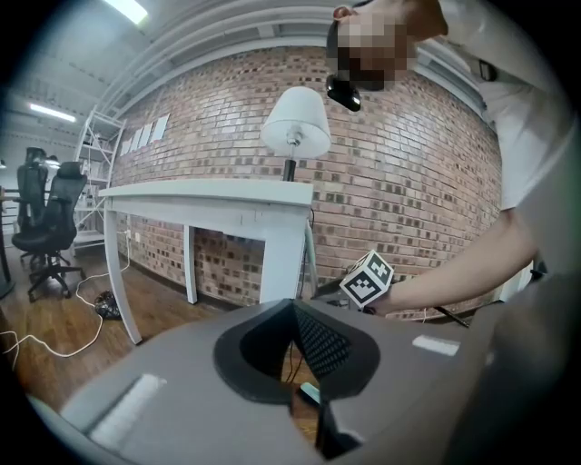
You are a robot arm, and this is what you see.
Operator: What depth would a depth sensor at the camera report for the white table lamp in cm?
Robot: ~32.1 cm.
